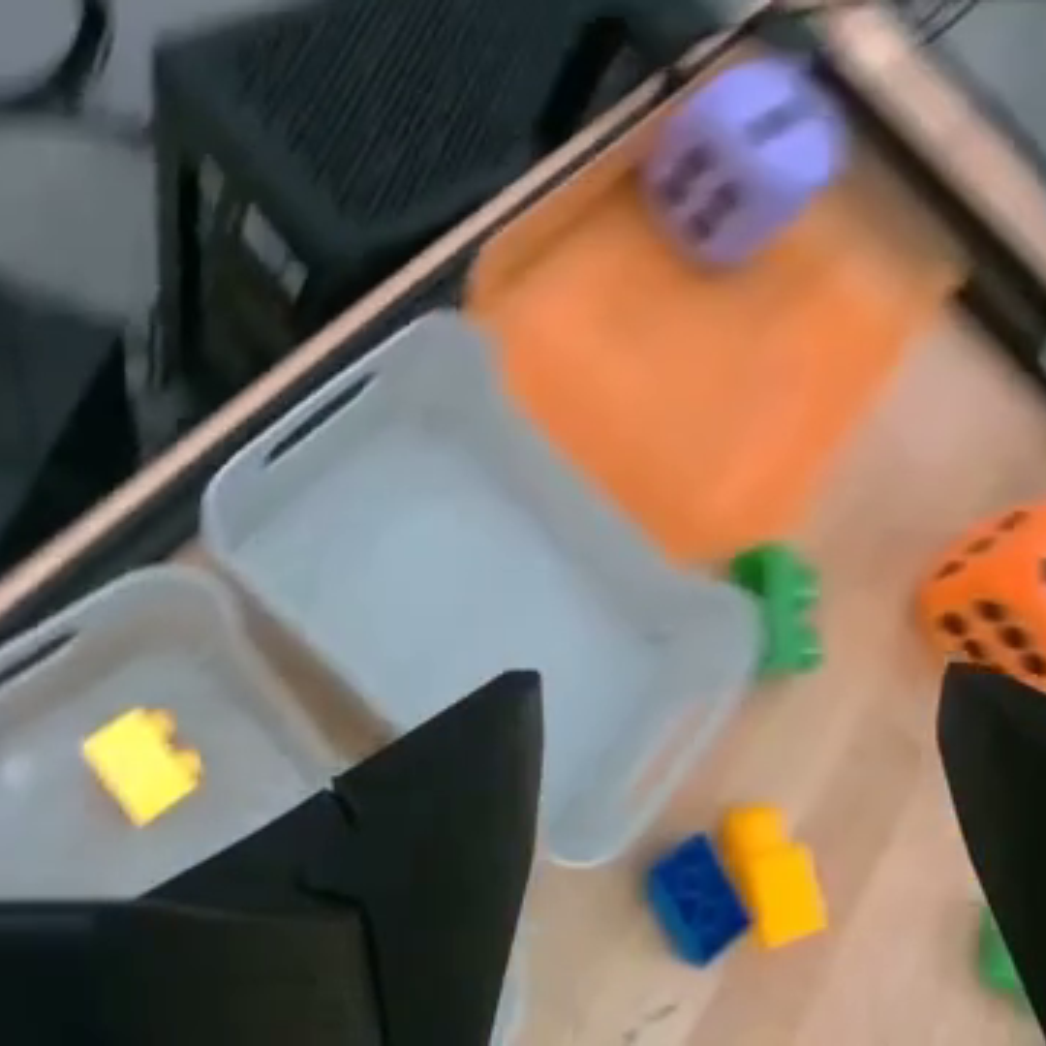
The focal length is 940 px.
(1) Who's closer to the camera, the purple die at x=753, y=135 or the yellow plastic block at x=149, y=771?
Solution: the yellow plastic block
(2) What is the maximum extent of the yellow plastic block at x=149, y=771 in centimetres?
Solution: roughly 3.3cm
